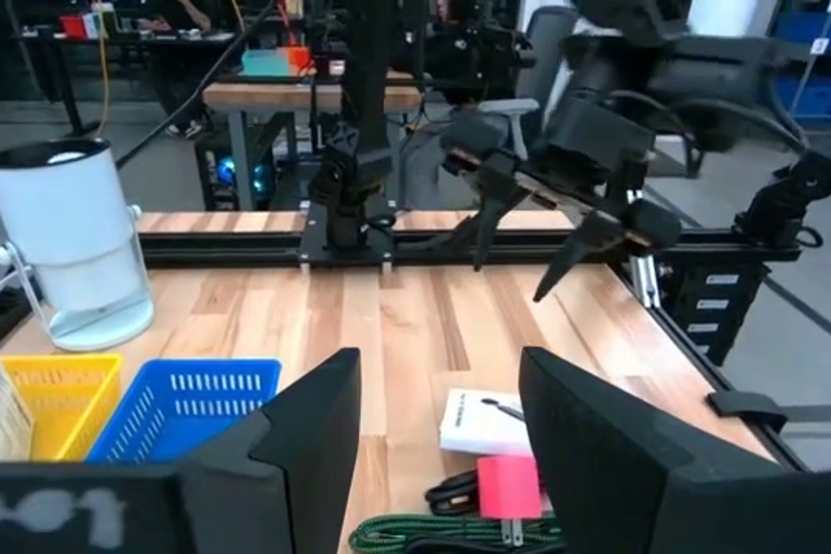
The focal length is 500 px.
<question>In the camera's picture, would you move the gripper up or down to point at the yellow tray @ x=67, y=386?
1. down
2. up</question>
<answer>1.</answer>
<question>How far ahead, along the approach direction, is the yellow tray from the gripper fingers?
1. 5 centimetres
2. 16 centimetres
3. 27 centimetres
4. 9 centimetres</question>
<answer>3.</answer>
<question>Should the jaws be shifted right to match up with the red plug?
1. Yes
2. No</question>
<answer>1.</answer>
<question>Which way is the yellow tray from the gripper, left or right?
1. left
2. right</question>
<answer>1.</answer>
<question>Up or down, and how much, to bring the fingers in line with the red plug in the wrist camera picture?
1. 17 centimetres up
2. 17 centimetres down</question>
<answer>2.</answer>
